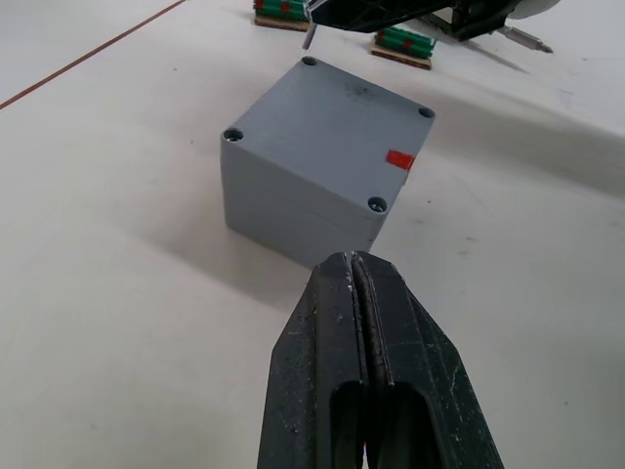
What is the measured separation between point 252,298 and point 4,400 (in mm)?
94

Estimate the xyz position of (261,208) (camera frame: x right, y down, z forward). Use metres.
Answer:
(-0.023, -0.010, 0.166)

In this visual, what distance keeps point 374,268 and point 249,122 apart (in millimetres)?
98

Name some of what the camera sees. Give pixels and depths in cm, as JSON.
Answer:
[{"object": "lid", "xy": [332, 117], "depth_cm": 16.6}]

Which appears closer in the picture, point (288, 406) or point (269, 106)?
point (288, 406)

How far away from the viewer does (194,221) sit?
0.187m

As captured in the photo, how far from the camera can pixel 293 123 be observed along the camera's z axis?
0.159 metres

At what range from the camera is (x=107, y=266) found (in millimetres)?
167

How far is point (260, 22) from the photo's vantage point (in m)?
0.298

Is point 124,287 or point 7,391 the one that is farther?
point 124,287

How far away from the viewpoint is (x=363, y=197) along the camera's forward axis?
141mm

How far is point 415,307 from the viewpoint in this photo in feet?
0.238

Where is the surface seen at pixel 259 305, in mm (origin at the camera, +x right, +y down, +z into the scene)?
(-24, 32, 167)

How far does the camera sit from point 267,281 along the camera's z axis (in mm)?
174

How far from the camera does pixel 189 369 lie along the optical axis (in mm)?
147

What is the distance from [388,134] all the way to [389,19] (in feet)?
0.206

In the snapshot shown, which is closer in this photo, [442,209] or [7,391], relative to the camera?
[7,391]

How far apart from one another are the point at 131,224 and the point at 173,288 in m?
0.041
